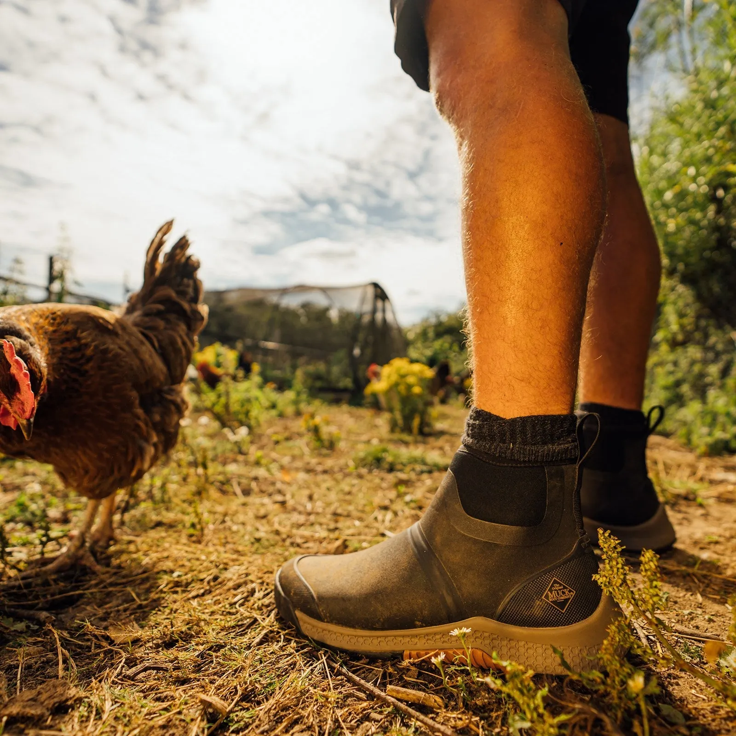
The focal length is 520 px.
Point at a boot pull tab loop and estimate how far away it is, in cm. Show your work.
Location: (581, 435)
Edges: (578, 467), (591, 411)
Size in the image = √((591 - 578)² + (467 - 411)²) = 57 px
Real size ≈ 5.5 cm
Distance = focal length · real size / size in the image = 520 · 5.5 / 57 = 50.2 cm
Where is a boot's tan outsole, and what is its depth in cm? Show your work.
Location: (479, 640)
Edges: (302, 633), (603, 640)
Size in the image = √((603 - 302)² + (640 - 633)²) = 301 px
Real size ≈ 26.6 cm
Distance = focal length · real size / size in the image = 520 · 26.6 / 301 = 46.0 cm
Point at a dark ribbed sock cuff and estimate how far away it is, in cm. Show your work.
Location: (522, 436)
Edges: (465, 432), (577, 441)
Size in the image = √((577 - 465)² + (441 - 432)²) = 112 px
Real size ≈ 10.2 cm
Distance = focal length · real size / size in the image = 520 · 10.2 / 112 = 47.4 cm
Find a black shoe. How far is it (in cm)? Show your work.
Location: (461, 583)
Edges: (278, 600), (596, 568)
Size in the image = √((596 - 278)² + (600 - 568)²) = 320 px
Real size ≈ 29.5 cm
Distance = focal length · real size / size in the image = 520 · 29.5 / 320 = 47.9 cm
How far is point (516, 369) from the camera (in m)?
0.48
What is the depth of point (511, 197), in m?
0.47
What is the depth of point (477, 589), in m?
0.48
